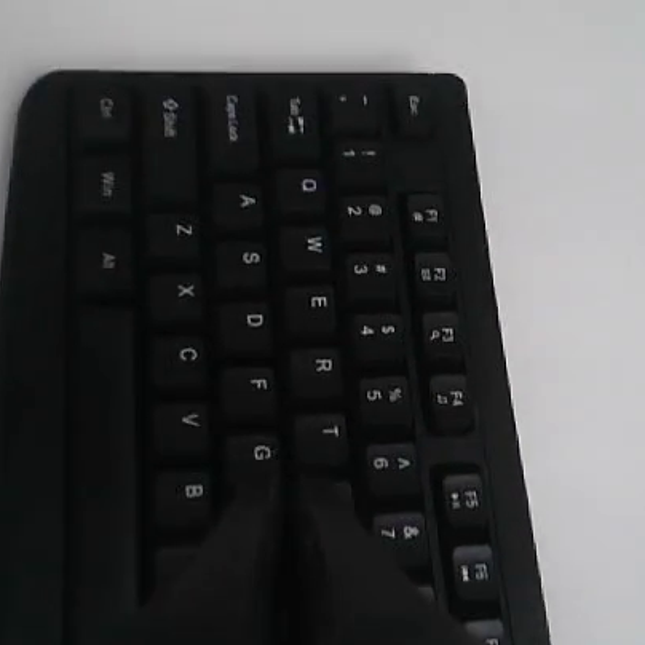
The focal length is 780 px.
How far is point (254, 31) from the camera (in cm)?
27.0
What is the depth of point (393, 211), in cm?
23.8
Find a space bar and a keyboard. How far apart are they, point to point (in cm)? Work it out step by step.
Space bar: pixel (102, 530), depth ~ 20.1 cm
Keyboard: pixel (248, 264), depth ~ 22.5 cm
Offset in the image plane ~ 7.9 cm
Depth offset = 22.5 - 20.1 = 2.4 cm
Distance = sqrt(offset in the image plane**2 + depth offset**2) = sqrt(7.9**2 + 2.4**2) = 8.3 cm
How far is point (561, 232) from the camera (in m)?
0.267
